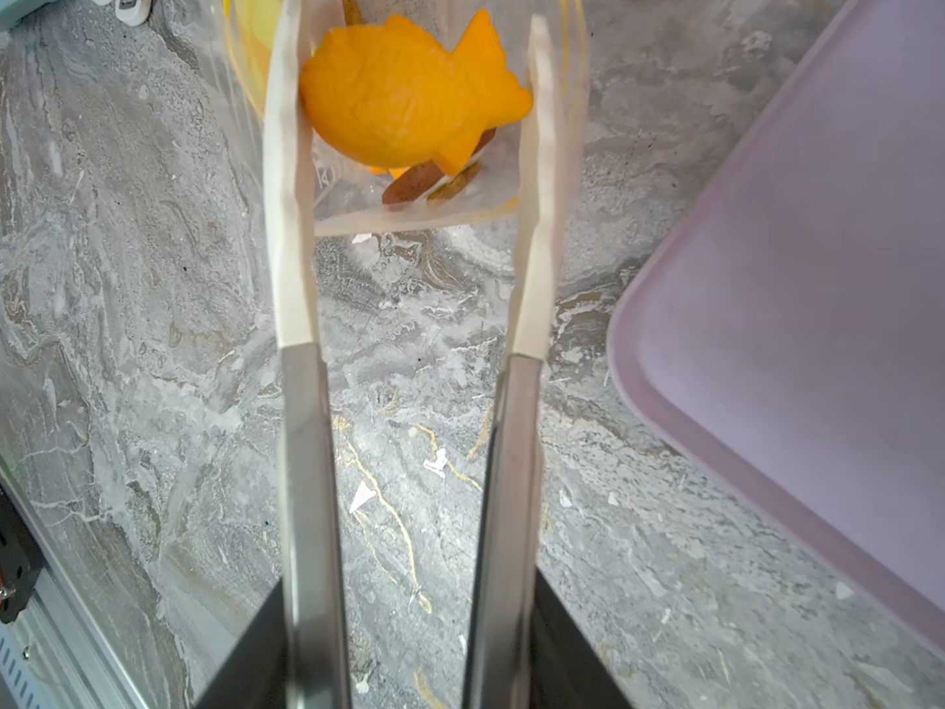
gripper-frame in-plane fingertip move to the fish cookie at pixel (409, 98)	0.006 meters to the left / 0.089 meters up
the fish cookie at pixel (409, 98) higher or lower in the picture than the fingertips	higher
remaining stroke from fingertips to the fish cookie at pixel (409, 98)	0.052 meters
